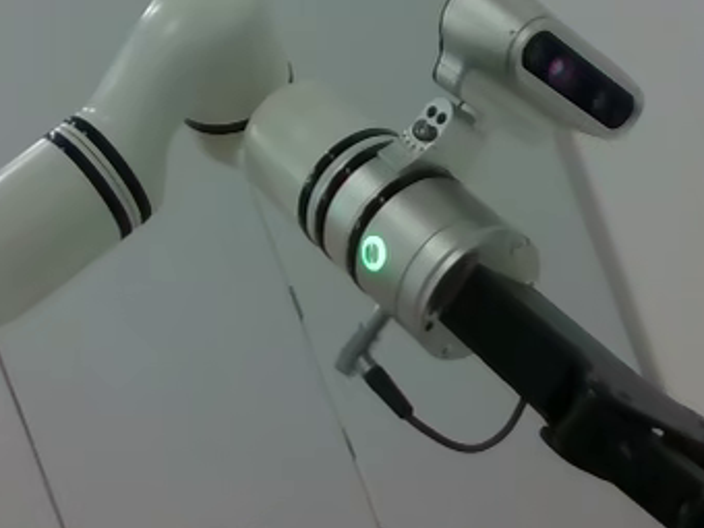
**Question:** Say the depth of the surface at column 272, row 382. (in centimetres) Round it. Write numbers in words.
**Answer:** One hundred forty-six centimetres.

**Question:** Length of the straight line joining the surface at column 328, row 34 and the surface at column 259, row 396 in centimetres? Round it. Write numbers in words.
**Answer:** Forty-three centimetres.

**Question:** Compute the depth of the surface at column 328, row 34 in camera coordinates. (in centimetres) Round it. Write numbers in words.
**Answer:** One hundred forty-two centimetres.

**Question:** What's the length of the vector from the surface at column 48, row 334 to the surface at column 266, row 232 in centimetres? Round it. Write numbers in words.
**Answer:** Twenty-eight centimetres.

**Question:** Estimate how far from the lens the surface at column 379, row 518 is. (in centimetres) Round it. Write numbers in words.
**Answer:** One hundred forty-seven centimetres.

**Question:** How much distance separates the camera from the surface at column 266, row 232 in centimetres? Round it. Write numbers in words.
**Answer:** One hundred forty-five centimetres.

